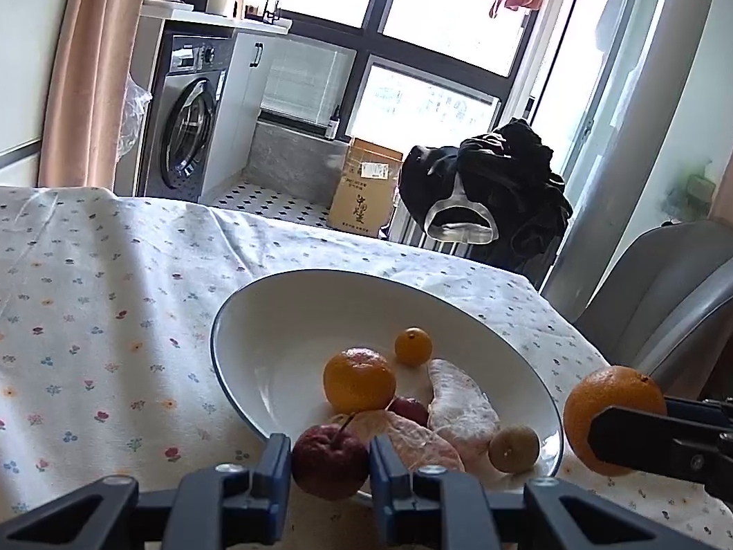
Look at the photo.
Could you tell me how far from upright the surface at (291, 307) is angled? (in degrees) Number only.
52
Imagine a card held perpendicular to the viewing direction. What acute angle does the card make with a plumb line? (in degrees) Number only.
24
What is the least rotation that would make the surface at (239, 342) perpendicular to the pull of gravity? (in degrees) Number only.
41
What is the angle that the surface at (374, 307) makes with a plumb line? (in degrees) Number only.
51
